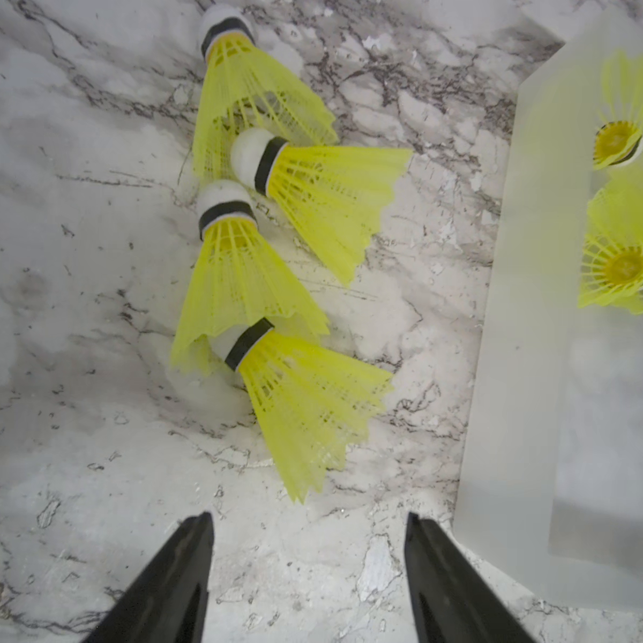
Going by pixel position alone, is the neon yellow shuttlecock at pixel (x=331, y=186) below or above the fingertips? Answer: above
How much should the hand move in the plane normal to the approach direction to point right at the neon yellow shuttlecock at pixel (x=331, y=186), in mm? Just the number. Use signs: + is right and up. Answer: 11, 68
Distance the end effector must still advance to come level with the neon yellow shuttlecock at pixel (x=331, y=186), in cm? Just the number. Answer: 10.9
